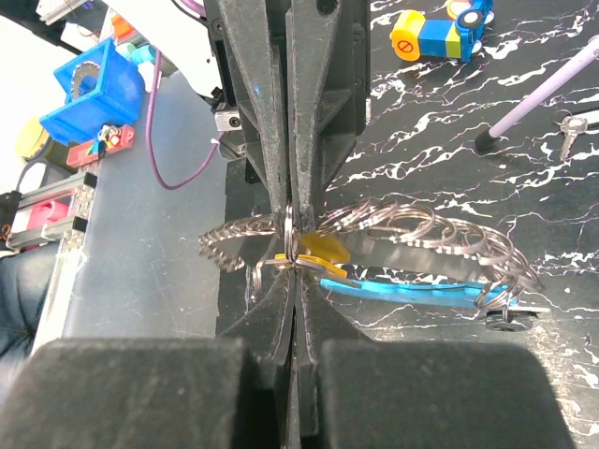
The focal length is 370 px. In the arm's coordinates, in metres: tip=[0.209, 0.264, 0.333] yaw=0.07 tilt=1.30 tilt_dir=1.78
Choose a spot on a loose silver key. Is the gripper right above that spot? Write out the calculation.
Loose silver key: pixel (567, 134)
Where the gripper would land: (422, 347)
Gap right in the image: about 0.191 m
Gap up in the image: about 0.222 m
Image right, in the arm's axes = (cos(yaw), sin(yaw)) = (cos(0.07), sin(0.07)) = (0.998, 0.070)
Image up, in the arm's axes = (-sin(yaw), cos(yaw)) = (-0.070, 0.998)
Move = gap right * image right + gap up * image up = 0.191 * (0.998, 0.070) + 0.222 * (-0.070, 0.998) = (0.175, 0.235) m
Goal = tip + move = (0.209, 0.264) + (0.175, 0.235) = (0.384, 0.499) m
Length of the move = sqrt(0.175^2 + 0.235^2) = 0.293 m
Lined up (within 0.02 m)? 0.293 >= 0.02, so no
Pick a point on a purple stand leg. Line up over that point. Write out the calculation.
Purple stand leg: pixel (539, 94)
Where the gripper would land: (422, 347)
Gap right in the image: about 0.156 m
Gap up in the image: about 0.224 m
Image right, in the arm's axes = (cos(yaw), sin(yaw)) = (cos(0.07), sin(0.07)) = (0.998, 0.070)
Image up, in the arm's axes = (-sin(yaw), cos(yaw)) = (-0.070, 0.998)
Move = gap right * image right + gap up * image up = 0.156 * (0.998, 0.070) + 0.224 * (-0.070, 0.998) = (0.140, 0.234) m
Goal = tip + move = (0.209, 0.264) + (0.140, 0.234) = (0.349, 0.498) m
Length of the move = sqrt(0.140^2 + 0.234^2) = 0.273 m
Already lined up (within 0.02 m)? 0.273 >= 0.02, so no
